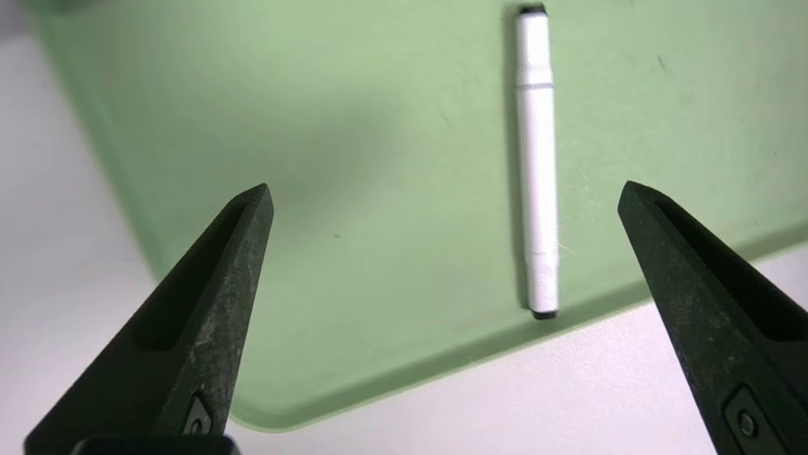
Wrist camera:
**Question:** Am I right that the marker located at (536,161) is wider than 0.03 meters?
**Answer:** No

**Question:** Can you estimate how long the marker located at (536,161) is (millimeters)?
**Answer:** About 150 millimeters

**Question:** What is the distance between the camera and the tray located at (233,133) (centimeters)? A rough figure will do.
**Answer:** About 23 centimeters

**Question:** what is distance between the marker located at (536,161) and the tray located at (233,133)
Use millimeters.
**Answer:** About 146 millimeters

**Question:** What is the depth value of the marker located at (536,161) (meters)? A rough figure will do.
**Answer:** About 0.23 meters

